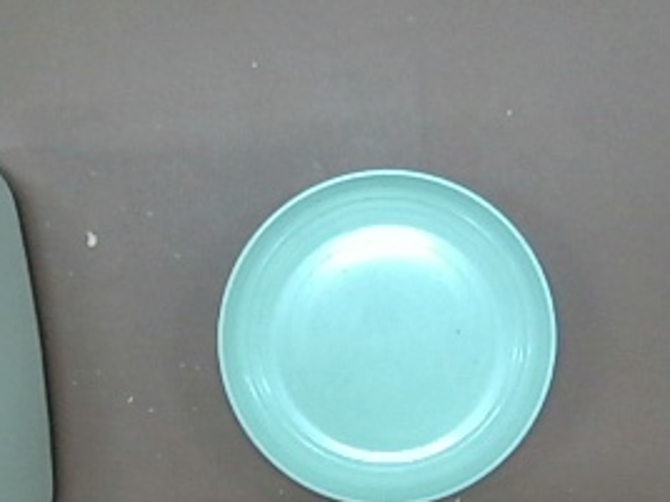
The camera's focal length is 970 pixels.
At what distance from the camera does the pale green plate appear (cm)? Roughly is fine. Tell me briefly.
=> I'd estimate 59 cm.
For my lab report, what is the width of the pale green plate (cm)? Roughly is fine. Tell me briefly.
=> Around 20 cm across.
